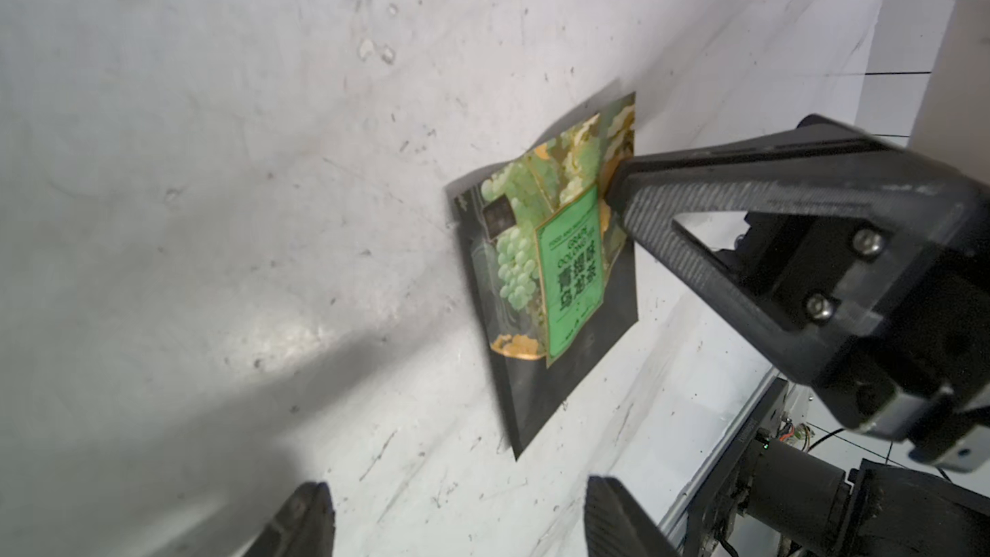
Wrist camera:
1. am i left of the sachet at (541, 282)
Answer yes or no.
yes
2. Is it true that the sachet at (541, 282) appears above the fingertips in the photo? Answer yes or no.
yes
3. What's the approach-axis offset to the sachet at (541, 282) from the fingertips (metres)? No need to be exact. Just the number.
0.05
